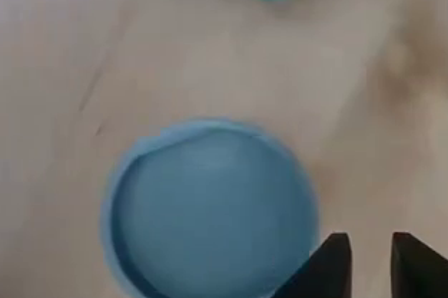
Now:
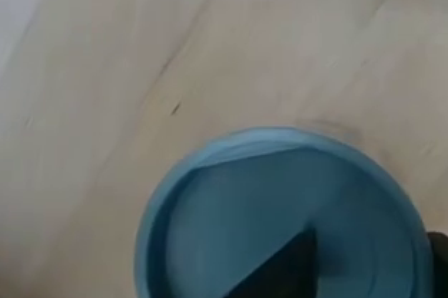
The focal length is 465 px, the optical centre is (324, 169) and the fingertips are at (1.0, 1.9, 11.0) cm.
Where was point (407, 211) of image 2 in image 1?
[302, 178]
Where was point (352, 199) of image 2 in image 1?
[262, 171]
